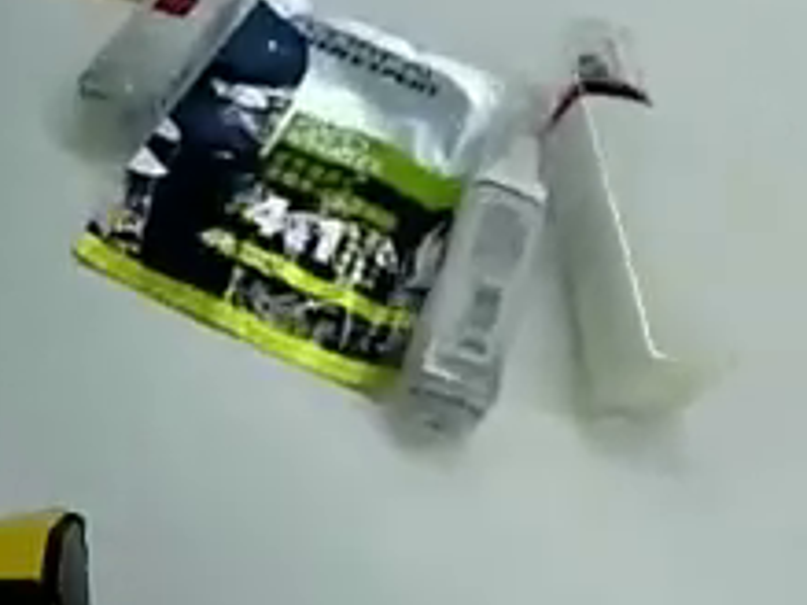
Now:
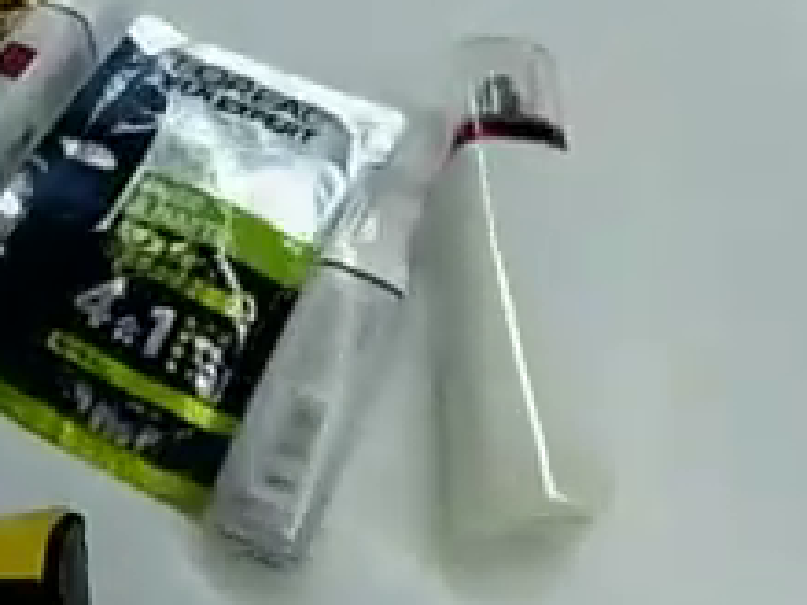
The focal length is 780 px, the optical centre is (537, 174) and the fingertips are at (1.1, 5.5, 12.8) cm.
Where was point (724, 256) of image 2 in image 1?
[759, 209]
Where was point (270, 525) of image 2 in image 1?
[470, 380]
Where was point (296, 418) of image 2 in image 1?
[479, 298]
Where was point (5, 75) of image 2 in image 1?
[170, 14]
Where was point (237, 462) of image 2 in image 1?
[425, 337]
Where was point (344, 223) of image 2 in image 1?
[481, 157]
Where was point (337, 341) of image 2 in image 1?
[506, 240]
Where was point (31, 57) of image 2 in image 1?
[193, 1]
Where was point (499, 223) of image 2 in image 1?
[607, 161]
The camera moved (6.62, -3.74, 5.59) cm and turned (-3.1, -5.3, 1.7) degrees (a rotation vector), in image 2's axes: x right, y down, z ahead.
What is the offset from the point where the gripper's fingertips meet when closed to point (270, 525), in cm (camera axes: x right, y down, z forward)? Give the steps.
In image 1: (470, 380)
Lens distortion: too large to triangulate
Depth ≈ 16.8 cm
Right of the camera ≈ -6.5 cm
Down from the camera ≈ 8.5 cm
Offset = (right, down, depth) − fingertips = (-6.5, 8.5, 16.8) − (1.1, 5.5, 12.8) = (-7.6, 3.0, 4.0) cm
Is that point where the fingertips would close? no
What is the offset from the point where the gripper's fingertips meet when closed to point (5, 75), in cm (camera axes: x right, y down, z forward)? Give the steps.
In image 1: (170, 14)
Lens distortion: too large to triangulate
Depth ≈ 21.9 cm
Right of the camera ≈ -18.1 cm
Down from the camera ≈ -3.4 cm
Offset = (right, down, depth) − fingertips = (-18.1, -3.4, 21.9) − (1.1, 5.5, 12.8) = (-19.2, -8.9, 9.1) cm
Is that point where the fingertips would close? no
